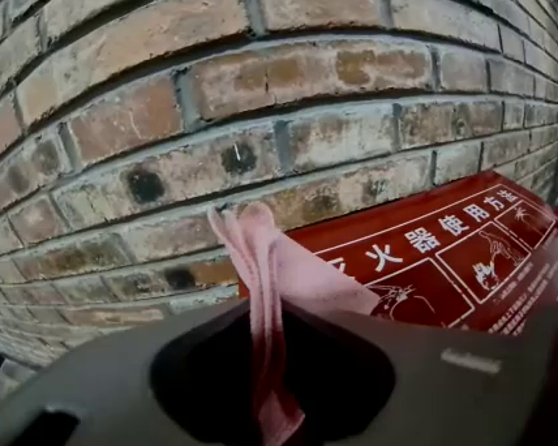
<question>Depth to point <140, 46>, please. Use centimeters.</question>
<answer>The camera is 9 centimeters from point <140, 46>.</answer>
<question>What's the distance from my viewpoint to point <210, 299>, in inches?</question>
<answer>Around 9 inches.</answer>
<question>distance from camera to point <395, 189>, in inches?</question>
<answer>It's 8 inches away.</answer>
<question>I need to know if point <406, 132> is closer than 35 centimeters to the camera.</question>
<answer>Yes</answer>
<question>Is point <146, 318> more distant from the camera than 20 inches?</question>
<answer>No</answer>
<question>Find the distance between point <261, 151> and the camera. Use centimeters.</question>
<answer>Roughly 16 centimeters from the viewpoint.</answer>
